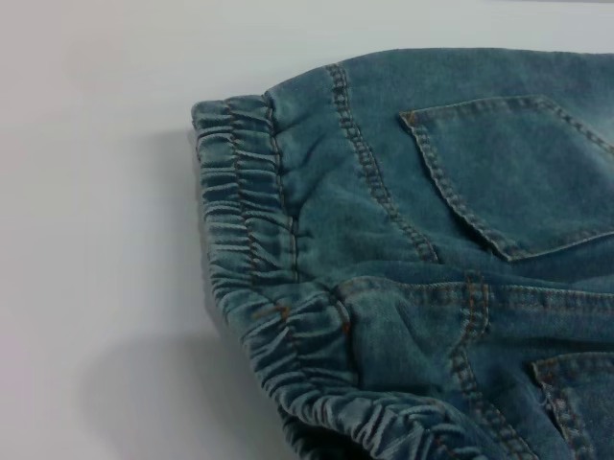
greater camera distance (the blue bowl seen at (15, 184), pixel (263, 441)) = No blue bowl in this image.
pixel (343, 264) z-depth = 0.270 m.
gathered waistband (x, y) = (249, 240)
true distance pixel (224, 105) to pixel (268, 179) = 0.043 m.
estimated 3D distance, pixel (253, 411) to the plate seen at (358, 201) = Not in the image.
